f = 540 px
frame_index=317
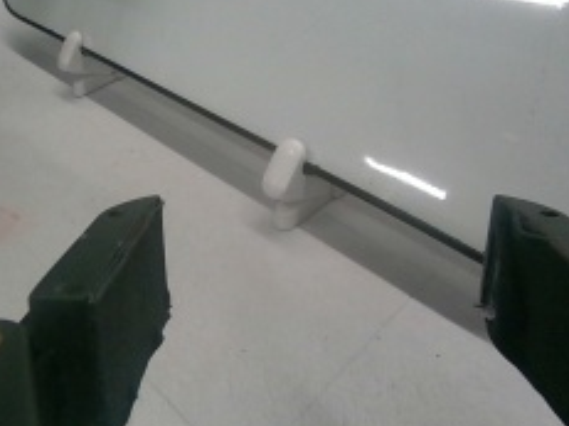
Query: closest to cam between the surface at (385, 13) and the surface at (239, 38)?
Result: That would be the surface at (385, 13).
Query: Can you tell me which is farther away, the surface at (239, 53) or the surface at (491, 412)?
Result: The farther one is the surface at (239, 53).
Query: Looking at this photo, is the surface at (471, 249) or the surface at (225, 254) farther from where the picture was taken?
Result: The surface at (225, 254), I'd say.
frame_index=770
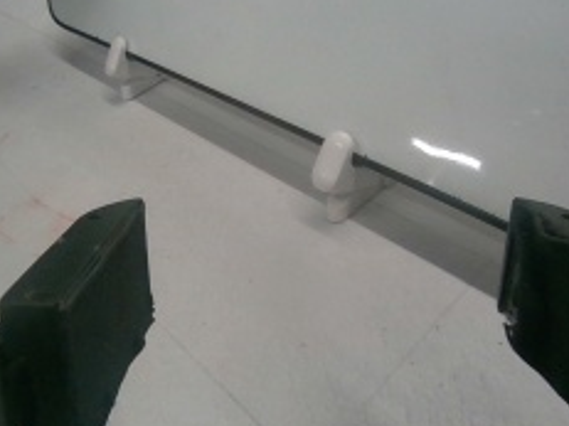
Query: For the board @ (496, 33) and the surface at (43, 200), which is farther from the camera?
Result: The surface at (43, 200), by depth.
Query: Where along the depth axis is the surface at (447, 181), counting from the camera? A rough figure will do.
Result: About 17 cm.
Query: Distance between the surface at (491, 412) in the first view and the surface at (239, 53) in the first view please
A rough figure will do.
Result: Just about 16 cm.
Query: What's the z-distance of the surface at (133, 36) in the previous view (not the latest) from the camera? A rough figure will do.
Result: It's roughly 26 cm from the lens.
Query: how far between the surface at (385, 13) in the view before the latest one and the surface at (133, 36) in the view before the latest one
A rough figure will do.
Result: Roughly 14 cm in a straight line.
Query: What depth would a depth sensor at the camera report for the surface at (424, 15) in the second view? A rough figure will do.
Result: The surface at (424, 15) in the second view sits about 18 cm away.
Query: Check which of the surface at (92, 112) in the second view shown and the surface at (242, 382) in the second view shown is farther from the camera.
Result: The surface at (92, 112) in the second view shown, by depth.
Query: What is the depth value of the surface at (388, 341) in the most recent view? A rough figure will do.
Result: The depth is 17 cm.
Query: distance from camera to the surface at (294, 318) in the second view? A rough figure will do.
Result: Close to 19 cm.
